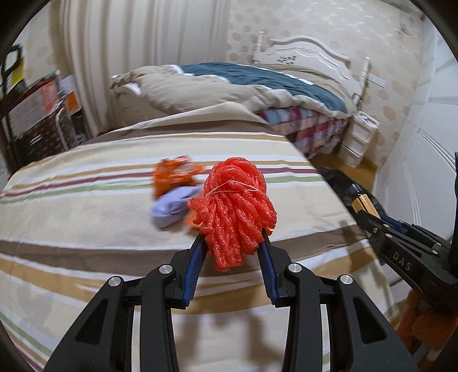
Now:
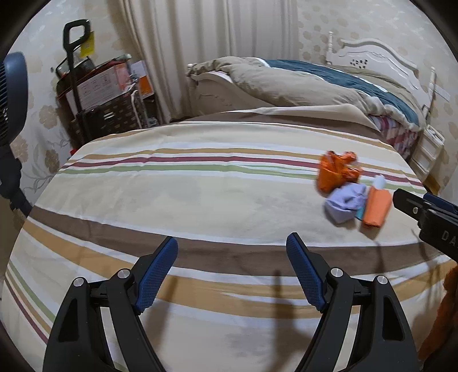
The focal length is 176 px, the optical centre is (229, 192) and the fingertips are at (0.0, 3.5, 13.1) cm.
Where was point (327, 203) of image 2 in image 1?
[150, 210]
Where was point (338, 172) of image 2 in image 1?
[166, 178]
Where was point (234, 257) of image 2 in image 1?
[81, 258]
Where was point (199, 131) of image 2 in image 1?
[87, 154]
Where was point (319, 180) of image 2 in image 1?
[154, 189]
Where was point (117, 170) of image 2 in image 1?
[30, 198]
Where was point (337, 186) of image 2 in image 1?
[163, 193]
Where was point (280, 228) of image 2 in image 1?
[111, 235]
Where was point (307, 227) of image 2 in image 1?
[133, 232]
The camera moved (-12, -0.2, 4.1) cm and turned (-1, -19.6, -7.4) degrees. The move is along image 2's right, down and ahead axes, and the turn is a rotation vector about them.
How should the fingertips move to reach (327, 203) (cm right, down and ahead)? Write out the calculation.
Same point in image 1: (150, 210)
Lens distortion: too large to triangulate
Estimated depth ~ 15.8 cm
Right of the camera ~ 9.8 cm
Down from the camera ~ 1.1 cm
From the fingertips = (right, down, depth) - fingertips = (9.8, 1.1, 15.8) - (0.0, 3.5, 13.1) = (9.8, -2.4, 2.7) cm
Between the fingers? no
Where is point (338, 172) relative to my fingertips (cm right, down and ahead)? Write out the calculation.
Same point in image 1: (166, 178)
Lens distortion: too large to triangulate
Estimated depth ~ 16.6 cm
Right of the camera ~ 11.9 cm
Down from the camera ~ -2.2 cm
From the fingertips = (right, down, depth) - fingertips = (11.9, -2.2, 16.6) - (0.0, 3.5, 13.1) = (11.9, -5.7, 3.5) cm
Between the fingers? no
